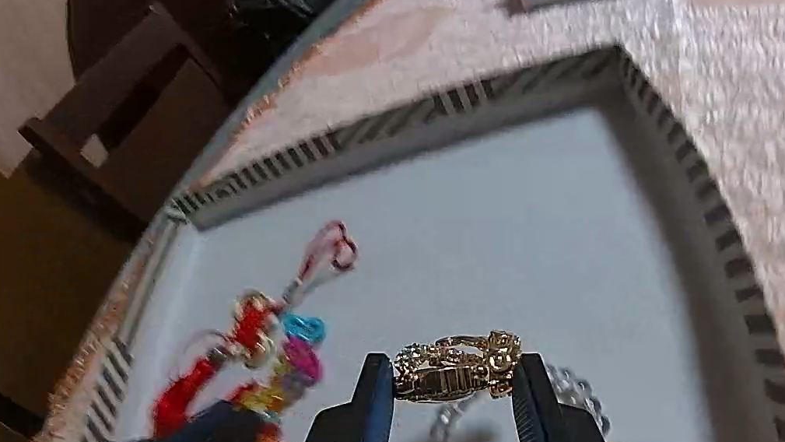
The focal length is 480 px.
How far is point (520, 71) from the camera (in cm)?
25.6
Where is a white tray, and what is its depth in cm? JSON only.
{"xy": [549, 205], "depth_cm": 23.0}
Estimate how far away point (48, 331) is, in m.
0.572
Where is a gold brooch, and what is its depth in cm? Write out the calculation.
Position in the image: (459, 366)
Edge pixels: (455, 335), (459, 397)
Size in pixels = sqrt((459 - 455)**2 + (397 - 335)**2) = 62 px
Actual size ~ 1.8 cm
Distance from the camera = focal length * actual size / size in pixels = 480 * 1.8 / 62 = 13.9 cm
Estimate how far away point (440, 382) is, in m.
0.128
